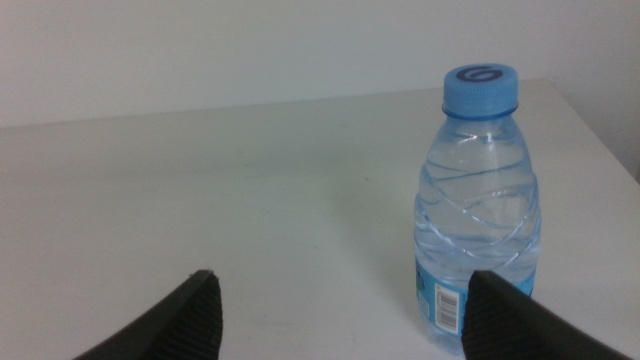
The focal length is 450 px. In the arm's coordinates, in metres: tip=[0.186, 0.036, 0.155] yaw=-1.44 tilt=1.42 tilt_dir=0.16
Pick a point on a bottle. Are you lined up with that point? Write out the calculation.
Bottle: at (476, 231)
Where the gripper would land if lowered straight down: below the picture
Gap right in the picture: about 0.060 m
Gap up in the picture: about 0.086 m
Picture right, in the arm's axes = (cos(yaw), sin(yaw)) = (cos(-1.44), sin(-1.44)) = (0.130, -0.991)
Picture up, in the arm's axes = (-sin(yaw), cos(yaw)) = (0.991, 0.130)
Move = gap right * picture right + gap up * picture up = 0.060 * (0.130, -0.991) + 0.086 * (0.991, 0.130) = (0.093, -0.048) m
Goal = tip + move = (0.186, 0.036) + (0.093, -0.048) = (0.279, -0.012) m
Distance to move = sqrt(0.093^2 + (-0.048)^2) = 0.105 m
Lined up (within 0.02 m)? 0.105 >= 0.02, so no
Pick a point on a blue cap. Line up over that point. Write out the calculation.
Blue cap: at (481, 84)
Where the gripper would land if lowered straight down: below the picture
Gap right in the picture: about 0.063 m
Gap up in the picture: about 0.095 m
Picture right, in the arm's axes = (cos(yaw), sin(yaw)) = (cos(-1.44), sin(-1.44)) = (0.130, -0.991)
Picture up, in the arm's axes = (-sin(yaw), cos(yaw)) = (0.991, 0.130)
Move = gap right * picture right + gap up * picture up = 0.063 * (0.130, -0.991) + 0.095 * (0.991, 0.130) = (0.102, -0.050) m
Goal = tip + move = (0.186, 0.036) + (0.102, -0.050) = (0.288, -0.014) m
Distance to move = sqrt(0.102^2 + (-0.050)^2) = 0.114 m
Lined up before moving (within 0.02 m)? 0.114 >= 0.02, so no
